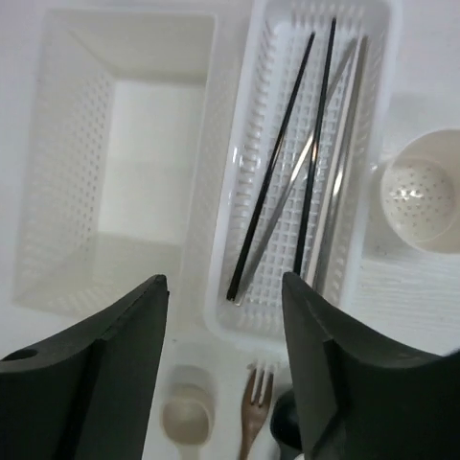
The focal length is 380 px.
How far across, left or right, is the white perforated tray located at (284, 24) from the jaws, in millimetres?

right: 44

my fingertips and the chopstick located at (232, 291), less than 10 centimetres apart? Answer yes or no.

no

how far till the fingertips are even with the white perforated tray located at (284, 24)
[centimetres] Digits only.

24.0

